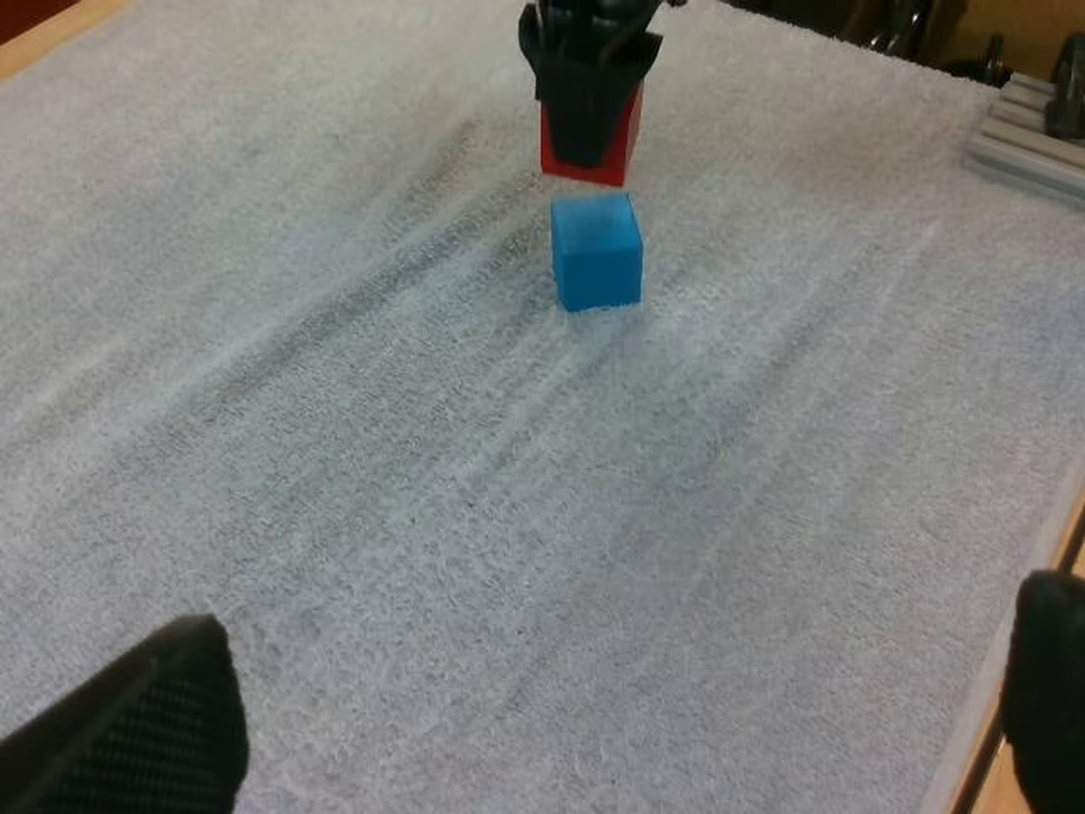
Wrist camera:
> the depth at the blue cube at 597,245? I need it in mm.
455
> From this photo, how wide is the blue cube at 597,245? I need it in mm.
40
